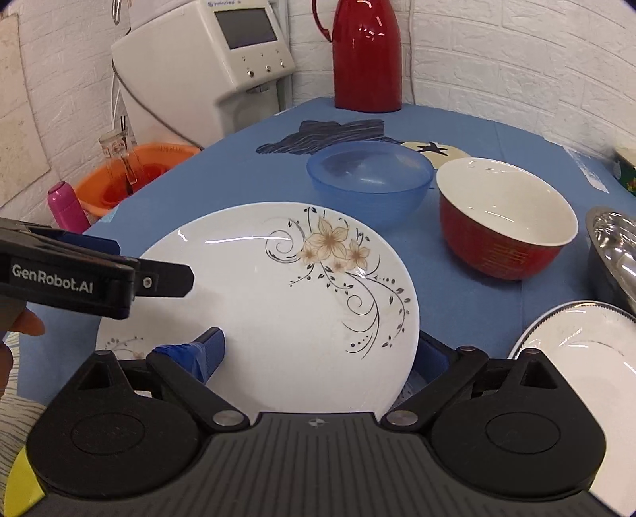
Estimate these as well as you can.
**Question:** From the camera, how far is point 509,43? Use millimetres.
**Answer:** 361

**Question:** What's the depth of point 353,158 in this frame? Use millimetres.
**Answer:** 268

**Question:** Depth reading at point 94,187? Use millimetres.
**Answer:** 586

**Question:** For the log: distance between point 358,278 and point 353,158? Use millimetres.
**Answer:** 154

